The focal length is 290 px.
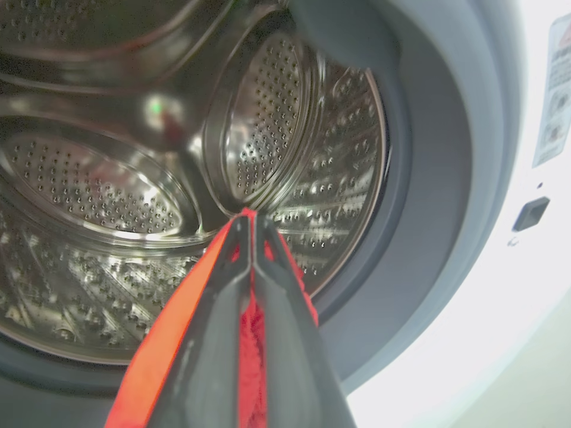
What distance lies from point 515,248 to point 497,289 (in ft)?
0.146

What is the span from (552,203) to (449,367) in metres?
0.177

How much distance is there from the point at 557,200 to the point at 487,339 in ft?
0.469

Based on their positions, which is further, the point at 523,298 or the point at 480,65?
the point at 523,298

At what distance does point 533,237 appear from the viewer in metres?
0.203

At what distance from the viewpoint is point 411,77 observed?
16.7 centimetres

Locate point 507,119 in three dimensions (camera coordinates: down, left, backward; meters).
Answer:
(-0.042, -0.097, -0.133)

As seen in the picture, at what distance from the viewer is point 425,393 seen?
0.290m

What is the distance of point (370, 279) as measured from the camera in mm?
274

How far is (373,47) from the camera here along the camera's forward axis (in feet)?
0.517

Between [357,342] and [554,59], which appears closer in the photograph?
[554,59]

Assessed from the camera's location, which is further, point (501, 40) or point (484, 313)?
point (484, 313)

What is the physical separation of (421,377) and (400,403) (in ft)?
0.116

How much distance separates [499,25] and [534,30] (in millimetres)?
17

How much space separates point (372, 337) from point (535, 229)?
0.458ft

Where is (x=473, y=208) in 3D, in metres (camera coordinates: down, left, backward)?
(-0.003, -0.112, -0.184)

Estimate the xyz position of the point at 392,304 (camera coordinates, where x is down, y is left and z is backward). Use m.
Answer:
(0.075, -0.087, -0.251)

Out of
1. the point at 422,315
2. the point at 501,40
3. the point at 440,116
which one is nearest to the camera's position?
the point at 501,40

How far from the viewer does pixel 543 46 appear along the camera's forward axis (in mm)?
118

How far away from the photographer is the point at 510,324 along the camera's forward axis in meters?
0.259

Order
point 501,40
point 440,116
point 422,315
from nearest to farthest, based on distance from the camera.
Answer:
point 501,40 < point 440,116 < point 422,315

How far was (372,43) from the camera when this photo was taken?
156mm

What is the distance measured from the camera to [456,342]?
267 millimetres
